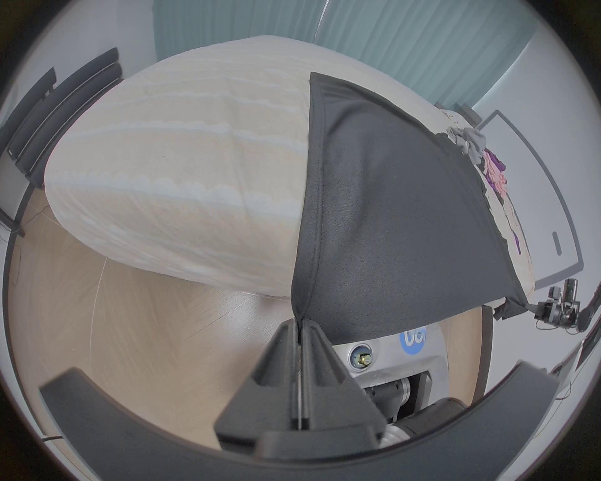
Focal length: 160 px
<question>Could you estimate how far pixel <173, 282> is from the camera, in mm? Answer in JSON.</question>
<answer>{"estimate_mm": 435}</answer>
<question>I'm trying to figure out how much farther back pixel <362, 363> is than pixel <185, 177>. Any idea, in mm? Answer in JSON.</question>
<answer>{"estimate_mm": 121}</answer>
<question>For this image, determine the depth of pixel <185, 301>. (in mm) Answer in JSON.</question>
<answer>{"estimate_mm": 427}</answer>
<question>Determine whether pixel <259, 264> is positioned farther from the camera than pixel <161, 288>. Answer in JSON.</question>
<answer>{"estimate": false}</answer>
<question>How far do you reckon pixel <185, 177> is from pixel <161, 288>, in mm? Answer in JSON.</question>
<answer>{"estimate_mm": 512}</answer>
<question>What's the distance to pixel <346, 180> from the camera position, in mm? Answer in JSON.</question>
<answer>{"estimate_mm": 146}</answer>
